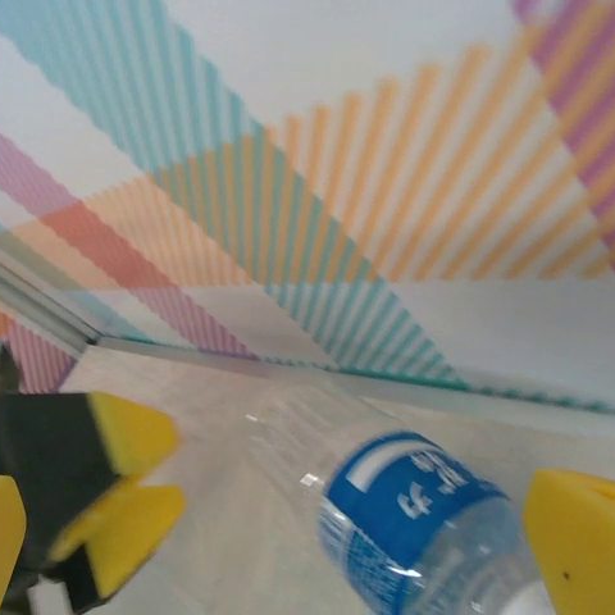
I'm teleoperating. How do I nudge the gripper in its own frame to get to the plastic bottle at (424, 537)?
A. right: 5.1 cm, then down: 6.6 cm, then forward: 4.6 cm B. left: 5.1 cm, then up: 6.6 cm, then forward: 4.6 cm C. right: 5.1 cm, then up: 6.6 cm, then forward: 4.6 cm D. left: 5.1 cm, then down: 6.6 cm, then forward: 4.6 cm
=> A.
